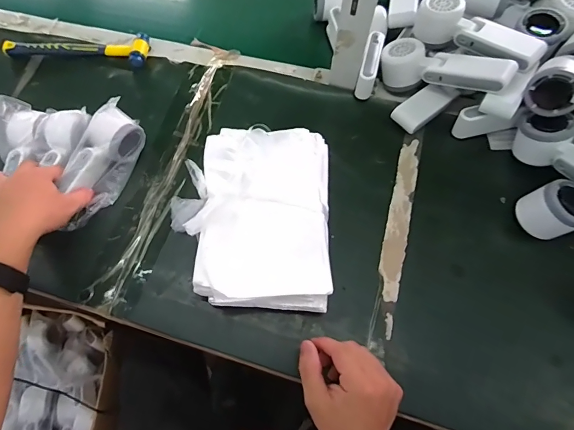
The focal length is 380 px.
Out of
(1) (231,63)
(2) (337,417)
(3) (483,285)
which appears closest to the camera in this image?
(2) (337,417)

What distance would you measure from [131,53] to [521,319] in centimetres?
64.1

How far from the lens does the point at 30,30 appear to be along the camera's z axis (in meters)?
0.636

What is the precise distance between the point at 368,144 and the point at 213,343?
0.333m

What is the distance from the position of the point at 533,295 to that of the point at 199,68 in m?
0.557

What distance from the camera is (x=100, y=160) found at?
19.04 inches

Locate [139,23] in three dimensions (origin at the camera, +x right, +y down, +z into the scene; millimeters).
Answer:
(-802, -1044, 1996)

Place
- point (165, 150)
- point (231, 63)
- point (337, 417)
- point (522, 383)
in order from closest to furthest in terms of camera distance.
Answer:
1. point (337, 417)
2. point (522, 383)
3. point (165, 150)
4. point (231, 63)

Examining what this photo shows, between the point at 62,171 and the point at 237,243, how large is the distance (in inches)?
9.89

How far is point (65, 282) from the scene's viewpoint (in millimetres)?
478

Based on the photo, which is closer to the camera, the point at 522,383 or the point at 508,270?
the point at 522,383

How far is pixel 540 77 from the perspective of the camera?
47.8 centimetres

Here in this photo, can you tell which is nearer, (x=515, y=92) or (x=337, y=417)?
(x=337, y=417)

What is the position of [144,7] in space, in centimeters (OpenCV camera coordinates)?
(-76.7, -111.5, 197.6)

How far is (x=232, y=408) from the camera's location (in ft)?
3.306

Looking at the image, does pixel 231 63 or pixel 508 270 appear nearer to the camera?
pixel 508 270

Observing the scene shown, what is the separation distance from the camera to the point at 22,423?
0.671 meters

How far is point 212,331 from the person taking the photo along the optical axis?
1.433 feet

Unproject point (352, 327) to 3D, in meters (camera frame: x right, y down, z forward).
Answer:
(0.074, 0.130, 0.446)

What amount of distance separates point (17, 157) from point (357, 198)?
45.6 cm

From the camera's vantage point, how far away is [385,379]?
1.250ft

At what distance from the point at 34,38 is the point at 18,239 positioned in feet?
1.454

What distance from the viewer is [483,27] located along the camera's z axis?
1.729 ft
